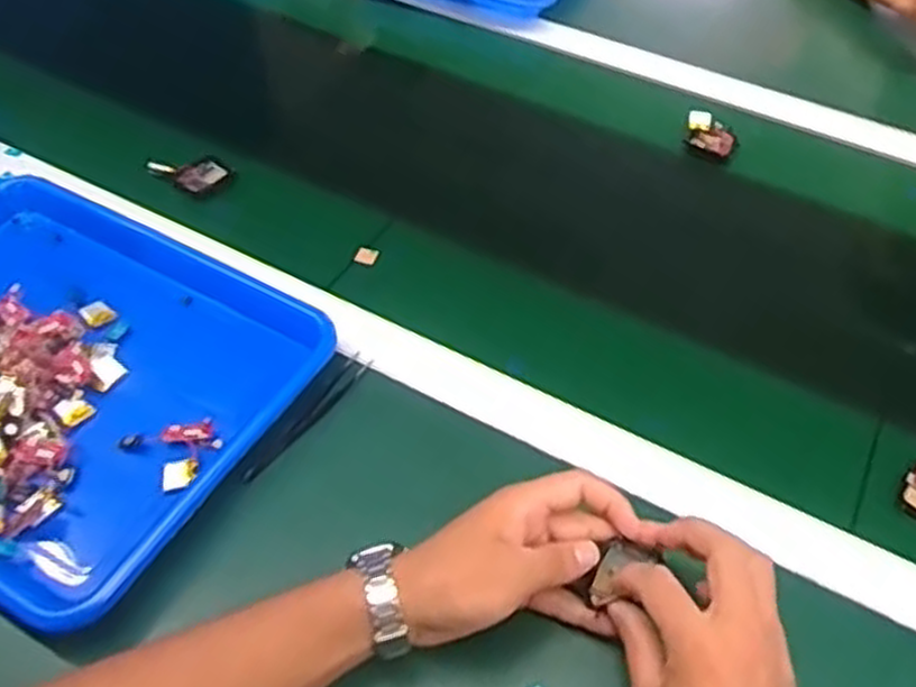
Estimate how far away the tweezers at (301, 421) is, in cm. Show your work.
Opposite edges: (360, 358), (245, 483)
True size across the view ≈ 11.6 cm
Size in the image = √((360 − 245)² + (483 − 358)²) = 170 px
Focal length ≈ 850 px
Distance from the camera = focal length × true size ÷ size in the image = 850 × 11.6 ÷ 170 = 58.0 cm
